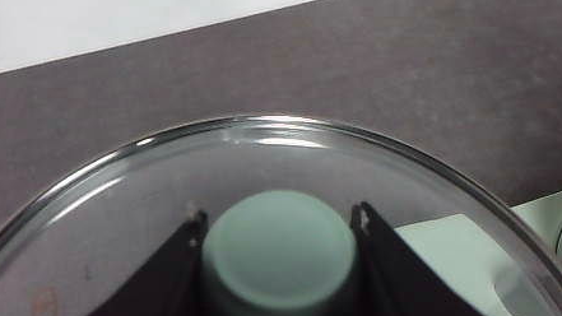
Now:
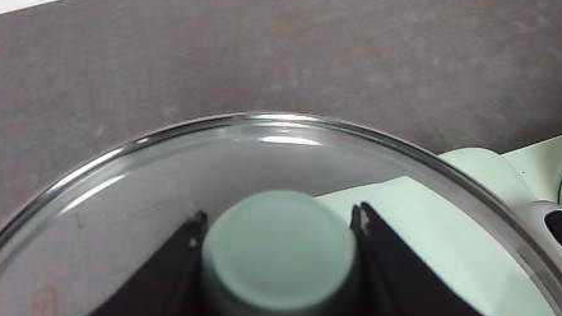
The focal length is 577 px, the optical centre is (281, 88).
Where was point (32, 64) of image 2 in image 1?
[44, 118]
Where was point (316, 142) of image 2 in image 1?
moved
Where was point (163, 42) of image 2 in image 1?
[171, 97]
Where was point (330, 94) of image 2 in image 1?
hidden
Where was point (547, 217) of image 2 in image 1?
hidden
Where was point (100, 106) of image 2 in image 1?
hidden
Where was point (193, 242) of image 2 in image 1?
on the gripper
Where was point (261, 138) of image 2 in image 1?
moved
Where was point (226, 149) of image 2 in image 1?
moved
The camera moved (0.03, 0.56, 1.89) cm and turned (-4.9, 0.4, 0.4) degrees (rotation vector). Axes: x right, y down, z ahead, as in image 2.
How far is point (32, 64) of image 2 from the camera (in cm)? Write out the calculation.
Match in image 1: (44, 118)
Lens distortion: small
With the camera's turn undone = (44, 118) rotated by (4.9, -0.4, -0.4) degrees = (40, 70)
Disparity in x = 40 − 32 = 8 px, too small to triangulate
Depth ≈ 58.2 cm
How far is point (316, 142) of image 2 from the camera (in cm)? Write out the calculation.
Match in image 1: it moved, so can't triangulate
Depth ≈ 17.9 cm
